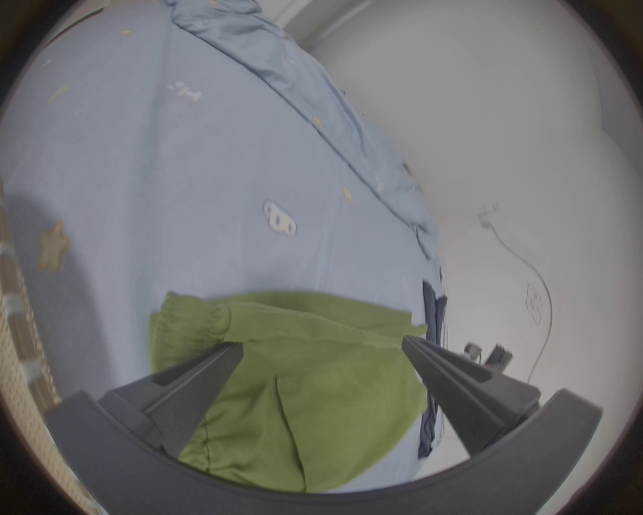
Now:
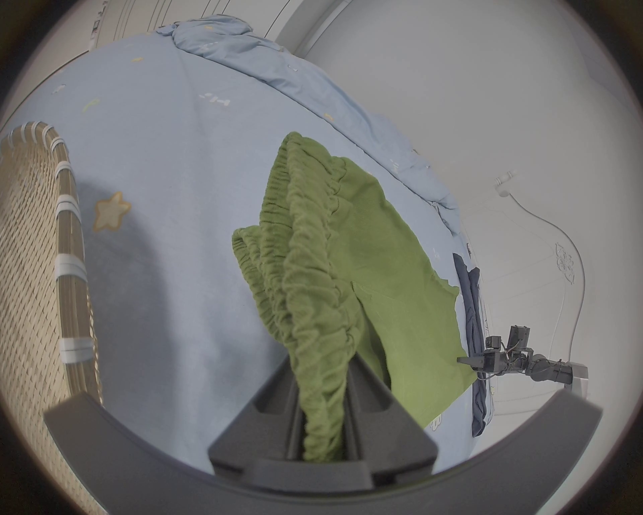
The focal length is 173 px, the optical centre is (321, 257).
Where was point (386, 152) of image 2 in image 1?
[374, 169]
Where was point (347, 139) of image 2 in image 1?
[333, 150]
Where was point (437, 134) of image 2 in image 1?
[431, 153]
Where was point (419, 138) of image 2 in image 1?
[413, 154]
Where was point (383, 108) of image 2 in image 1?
[383, 117]
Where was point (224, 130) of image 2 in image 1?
[179, 137]
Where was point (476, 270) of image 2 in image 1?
[444, 298]
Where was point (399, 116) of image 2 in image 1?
[397, 129]
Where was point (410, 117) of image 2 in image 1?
[408, 132]
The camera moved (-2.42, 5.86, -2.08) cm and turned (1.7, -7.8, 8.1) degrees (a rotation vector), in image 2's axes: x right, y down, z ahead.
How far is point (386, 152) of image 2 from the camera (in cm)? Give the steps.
In image 1: (374, 169)
Lens distortion: too large to triangulate
Depth by eye ≈ 45.4 cm
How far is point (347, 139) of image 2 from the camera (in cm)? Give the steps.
In image 1: (333, 150)
Lens distortion: too large to triangulate
Depth by eye ≈ 38.6 cm
